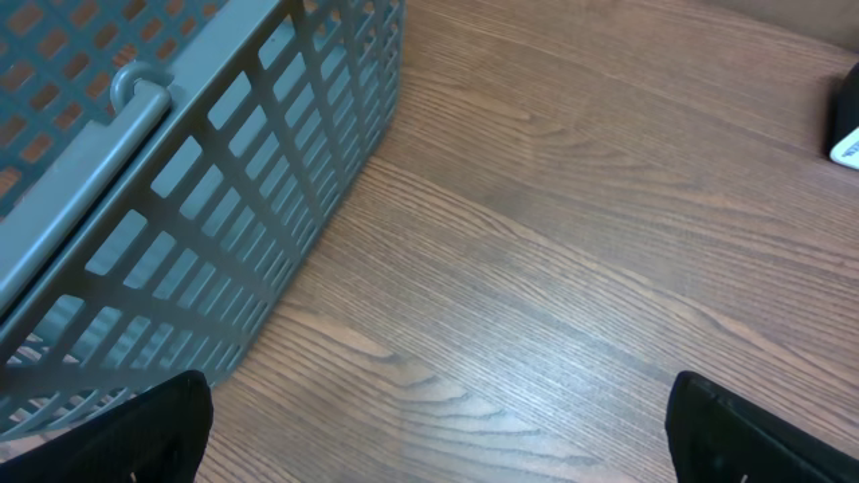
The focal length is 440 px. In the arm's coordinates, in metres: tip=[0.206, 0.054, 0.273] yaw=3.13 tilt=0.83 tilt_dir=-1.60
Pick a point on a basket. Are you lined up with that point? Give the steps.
Basket: pixel (261, 128)
Going straight down, the gripper lands at: (419, 409)
Gap right in the picture ≈ -0.085 m
Gap up in the picture ≈ 0.130 m
Picture right, in the arm's axes = (cos(yaw), sin(yaw)) = (cos(3.13), sin(3.13)) = (-1.000, 0.012)
Picture up, in the arm's axes = (-sin(yaw), cos(yaw)) = (-0.012, -1.000)
Move = gap right × picture right + gap up × picture up = -0.085 × (-1.000, 0.012) + 0.130 × (-0.012, -1.000) = (0.083, -0.131) m
New position = tip + move = (0.206, 0.054) + (0.083, -0.131) = (0.289, -0.077) m
Distance to move = √(0.083² + (-0.131)²) = 0.155 m
Lined up (within 0.02 m)? 0.155 ≥ 0.02, so no
